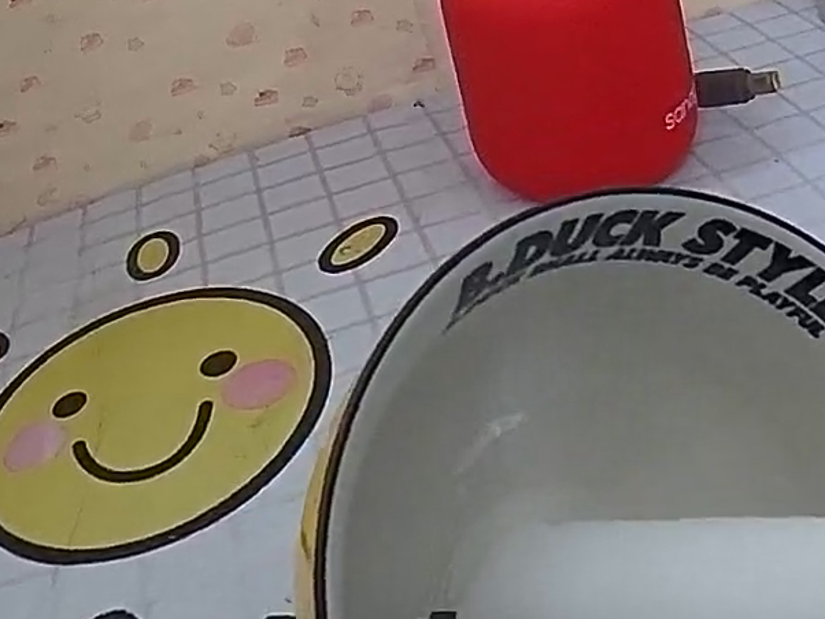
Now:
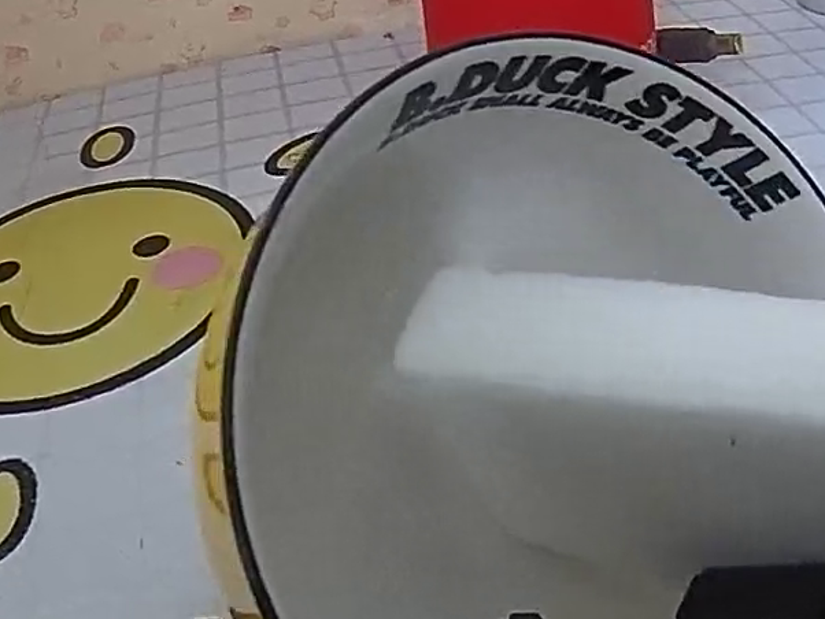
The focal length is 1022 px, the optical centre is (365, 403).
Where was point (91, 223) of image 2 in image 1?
[152, 343]
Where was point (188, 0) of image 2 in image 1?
[212, 91]
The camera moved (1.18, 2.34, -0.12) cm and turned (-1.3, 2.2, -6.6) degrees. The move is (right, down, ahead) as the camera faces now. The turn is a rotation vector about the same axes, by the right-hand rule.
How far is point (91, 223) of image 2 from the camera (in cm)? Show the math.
In image 1: (152, 343)
Lens distortion: too large to triangulate
Depth ≈ 32.5 cm
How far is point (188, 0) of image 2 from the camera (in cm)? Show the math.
In image 1: (212, 91)
Lens distortion: too large to triangulate
Depth ≈ 40.1 cm
